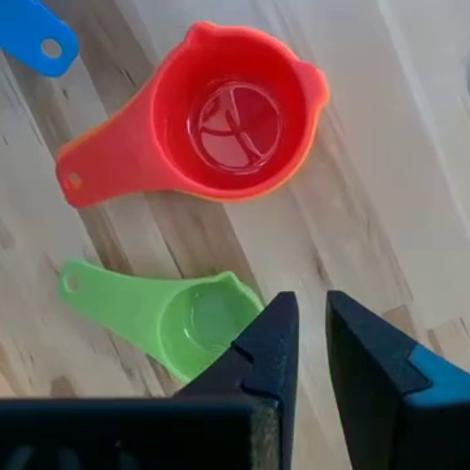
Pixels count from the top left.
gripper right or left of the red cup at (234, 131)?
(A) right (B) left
(A)

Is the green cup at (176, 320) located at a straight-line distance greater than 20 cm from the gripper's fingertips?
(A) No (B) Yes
(A)

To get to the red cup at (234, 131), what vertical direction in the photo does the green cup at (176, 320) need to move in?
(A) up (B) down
(A)

